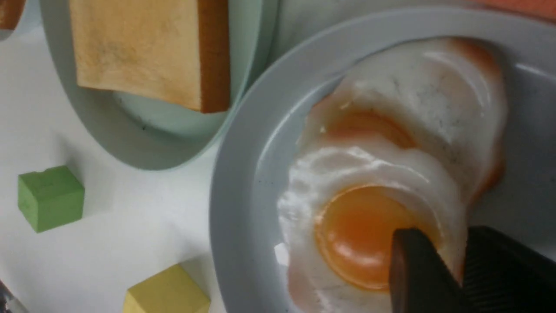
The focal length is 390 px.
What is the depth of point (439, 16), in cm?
11.3
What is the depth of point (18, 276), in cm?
48.4
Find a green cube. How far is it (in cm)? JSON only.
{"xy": [51, 196], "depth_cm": 30.0}
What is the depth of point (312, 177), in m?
0.132
